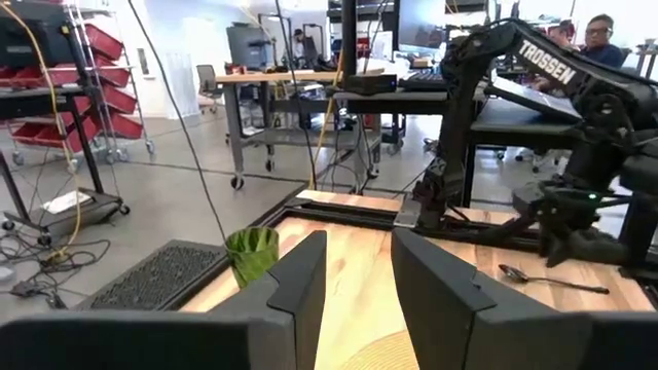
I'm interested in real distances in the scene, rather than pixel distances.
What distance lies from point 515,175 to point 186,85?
476.4cm

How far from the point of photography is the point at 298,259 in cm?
8.1

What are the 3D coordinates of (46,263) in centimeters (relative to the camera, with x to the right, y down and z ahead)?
(-186.4, 49.0, 215.4)

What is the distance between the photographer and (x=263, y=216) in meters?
2.685

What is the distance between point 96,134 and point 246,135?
1823mm

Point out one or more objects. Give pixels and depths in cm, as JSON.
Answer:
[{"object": "table", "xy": [550, 278], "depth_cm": 60.2}]

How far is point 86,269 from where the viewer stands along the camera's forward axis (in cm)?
208.4

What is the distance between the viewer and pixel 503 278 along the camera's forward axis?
60.8 cm

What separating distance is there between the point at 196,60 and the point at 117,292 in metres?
5.179

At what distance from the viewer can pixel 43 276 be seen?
203.6 cm

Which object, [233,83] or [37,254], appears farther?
[233,83]

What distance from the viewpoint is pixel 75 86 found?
2374 mm

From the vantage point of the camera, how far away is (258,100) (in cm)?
355.5

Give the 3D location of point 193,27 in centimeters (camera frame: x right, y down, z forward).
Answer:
(-210.5, -246.2, 503.7)

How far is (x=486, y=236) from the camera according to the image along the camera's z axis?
71.8 centimetres

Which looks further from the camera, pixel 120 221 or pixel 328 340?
pixel 120 221

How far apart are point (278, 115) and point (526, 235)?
325.8 centimetres

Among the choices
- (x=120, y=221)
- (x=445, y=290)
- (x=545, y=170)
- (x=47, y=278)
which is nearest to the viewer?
(x=445, y=290)
